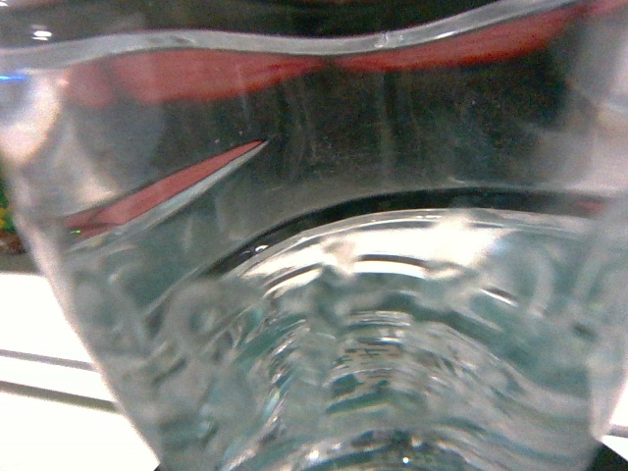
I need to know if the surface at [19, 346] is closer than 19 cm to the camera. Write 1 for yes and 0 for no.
0

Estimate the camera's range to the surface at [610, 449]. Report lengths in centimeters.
About 7.8 cm from the camera.

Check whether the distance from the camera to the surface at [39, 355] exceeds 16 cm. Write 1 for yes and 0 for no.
1

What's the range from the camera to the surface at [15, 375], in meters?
The depth is 0.342 m.

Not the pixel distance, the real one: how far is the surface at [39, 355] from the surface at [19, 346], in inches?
About 1.3 in, straight-line.

